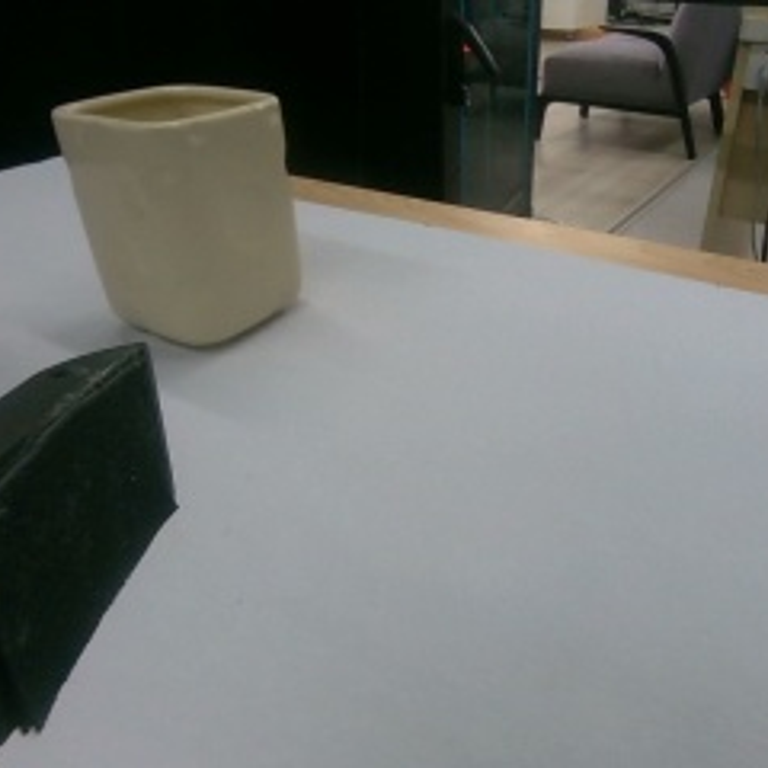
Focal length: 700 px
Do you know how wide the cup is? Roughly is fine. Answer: 4 inches.
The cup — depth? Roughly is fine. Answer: 11 inches.
